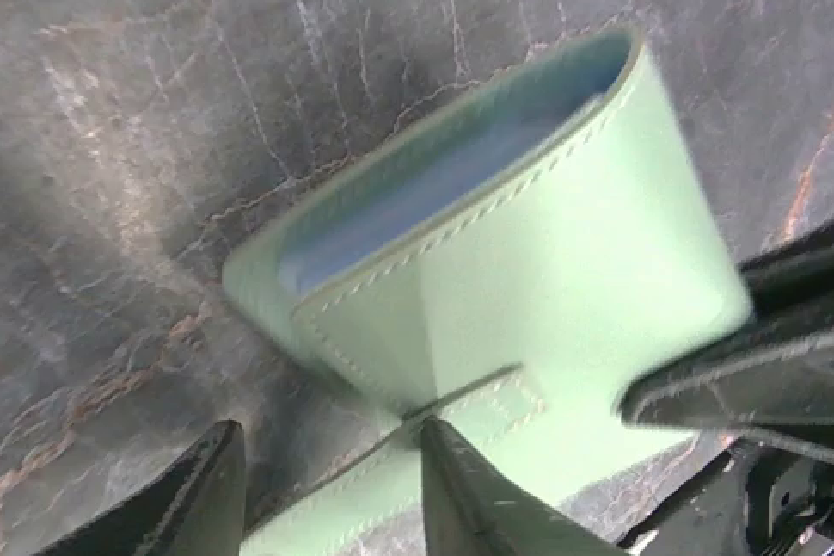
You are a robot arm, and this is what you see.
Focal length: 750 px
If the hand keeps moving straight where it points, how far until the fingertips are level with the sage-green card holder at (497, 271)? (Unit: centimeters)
0.6 cm
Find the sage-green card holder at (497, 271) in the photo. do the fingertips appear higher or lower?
lower
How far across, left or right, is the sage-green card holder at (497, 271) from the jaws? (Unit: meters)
right by 0.028 m
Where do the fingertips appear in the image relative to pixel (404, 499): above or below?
above
